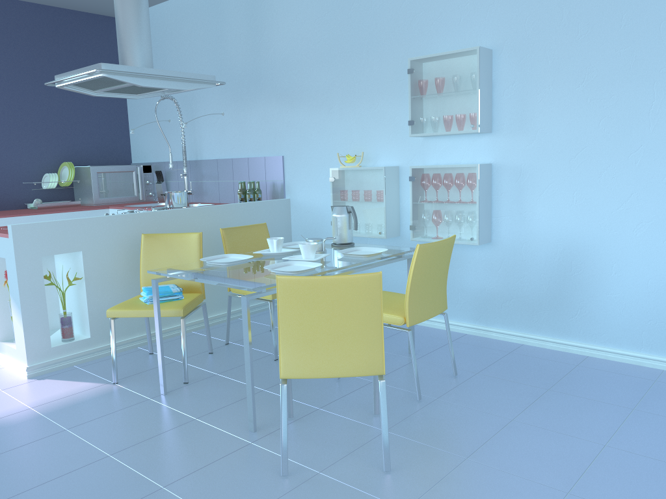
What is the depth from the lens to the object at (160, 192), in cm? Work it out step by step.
Opposite edges: (158, 179), (163, 202)
True size across the line of sight: about 21.3 cm
Size in pixels = sqrt((163 - 158)^2 + (202 - 179)^2) = 24 px
Focal length: about 580 px
Depth = focal length * true size / size in pixels = 580 * 21.3 / 24 = 514.8 cm
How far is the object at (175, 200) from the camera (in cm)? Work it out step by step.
Opposite edges: (162, 195), (191, 194)
True size across the line of sight: about 19.6 cm
Size in pixels = sqrt((191 - 162)^2 + (195 - 194)^2) = 29 px
Depth = focal length * true size / size in pixels = 580 * 19.6 / 29 = 392.0 cm
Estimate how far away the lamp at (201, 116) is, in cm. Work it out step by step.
Opposite edges: (184, 123), (224, 113)
True size across the line of sight: about 32.7 cm
Size in pixels = sqrt((224 - 184)^2 + (123 - 113)^2) = 41 px
Depth = focal length * true size / size in pixels = 580 * 32.7 / 41 = 462.6 cm
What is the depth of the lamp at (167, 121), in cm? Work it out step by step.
Opposite edges: (129, 132), (169, 119)
True size across the line of sight: about 37.2 cm
Size in pixels = sqrt((169 - 129)^2 + (132 - 119)^2) = 42 px
Depth = focal length * true size / size in pixels = 580 * 37.2 / 42 = 513.7 cm
